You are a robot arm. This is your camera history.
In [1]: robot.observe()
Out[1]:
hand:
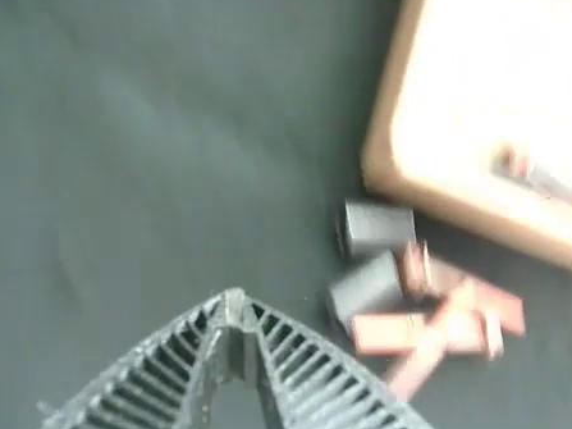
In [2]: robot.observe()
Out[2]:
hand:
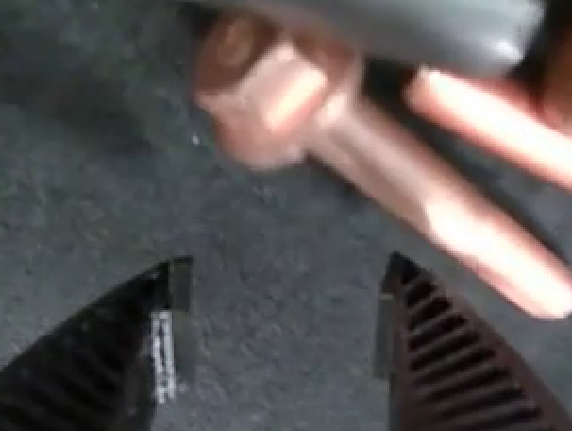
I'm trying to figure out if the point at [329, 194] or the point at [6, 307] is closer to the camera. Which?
The point at [329, 194].
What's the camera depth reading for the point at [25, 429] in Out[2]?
~96 millimetres.
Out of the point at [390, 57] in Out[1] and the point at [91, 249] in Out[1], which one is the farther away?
The point at [390, 57] in Out[1].
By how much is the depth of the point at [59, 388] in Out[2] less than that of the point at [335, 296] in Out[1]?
145 millimetres.
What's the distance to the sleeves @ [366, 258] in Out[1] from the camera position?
~263 millimetres.
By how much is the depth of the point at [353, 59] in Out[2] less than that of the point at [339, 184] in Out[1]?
170 millimetres.
